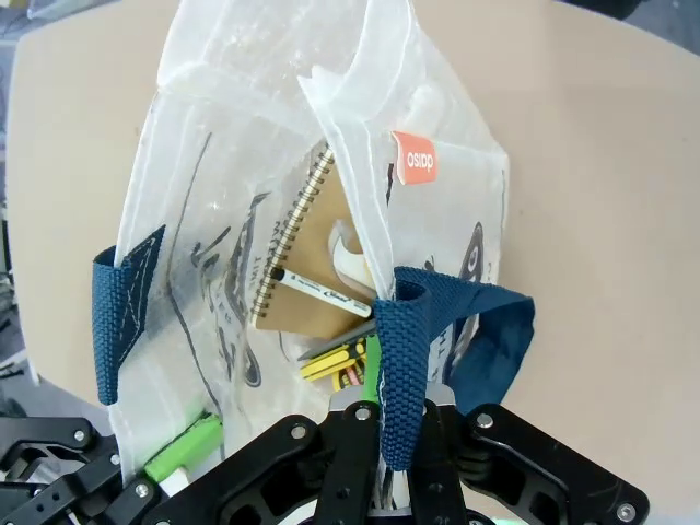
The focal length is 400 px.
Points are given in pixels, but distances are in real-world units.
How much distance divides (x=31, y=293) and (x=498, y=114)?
2.523ft

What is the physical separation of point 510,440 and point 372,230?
0.07m

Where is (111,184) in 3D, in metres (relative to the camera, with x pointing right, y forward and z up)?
(-0.314, 0.466, 0.121)

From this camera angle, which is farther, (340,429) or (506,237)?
(506,237)

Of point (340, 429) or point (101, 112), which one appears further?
point (101, 112)

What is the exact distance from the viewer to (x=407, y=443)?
0.09 meters

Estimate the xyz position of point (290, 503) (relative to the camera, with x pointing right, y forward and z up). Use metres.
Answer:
(-0.015, 0.096, -0.062)

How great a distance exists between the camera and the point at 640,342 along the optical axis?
0.33 m

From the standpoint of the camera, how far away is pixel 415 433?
0.312 feet

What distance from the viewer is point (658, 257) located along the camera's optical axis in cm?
30.6

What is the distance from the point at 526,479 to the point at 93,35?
0.67m

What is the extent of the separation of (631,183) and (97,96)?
25.64 inches

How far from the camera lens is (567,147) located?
315mm

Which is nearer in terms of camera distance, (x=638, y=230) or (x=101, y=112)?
(x=638, y=230)

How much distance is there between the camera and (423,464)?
0.279ft

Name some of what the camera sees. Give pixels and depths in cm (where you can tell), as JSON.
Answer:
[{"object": "slim pen", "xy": [319, 291]}, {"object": "spiral kraft notebook", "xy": [312, 257]}, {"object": "yellow sticks", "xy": [334, 364]}, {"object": "navy woven strap", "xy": [399, 334], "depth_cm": 9.6}]

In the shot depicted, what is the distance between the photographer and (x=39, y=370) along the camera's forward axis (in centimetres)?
61.0

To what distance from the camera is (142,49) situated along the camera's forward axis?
41.3cm
